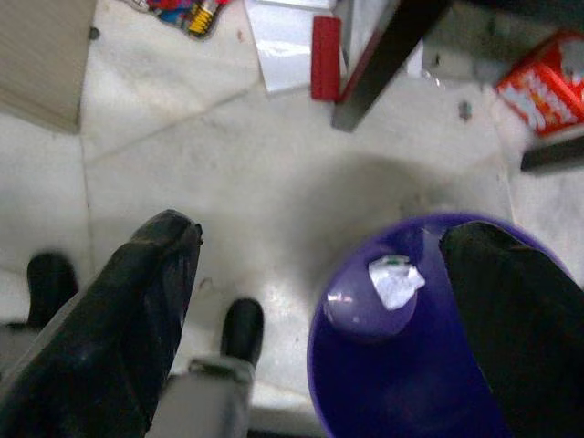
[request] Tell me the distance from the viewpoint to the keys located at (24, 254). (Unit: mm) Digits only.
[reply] no keys visible
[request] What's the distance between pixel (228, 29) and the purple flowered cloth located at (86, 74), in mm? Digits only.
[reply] not in this picture
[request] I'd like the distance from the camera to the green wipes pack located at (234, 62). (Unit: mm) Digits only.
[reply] not in the image
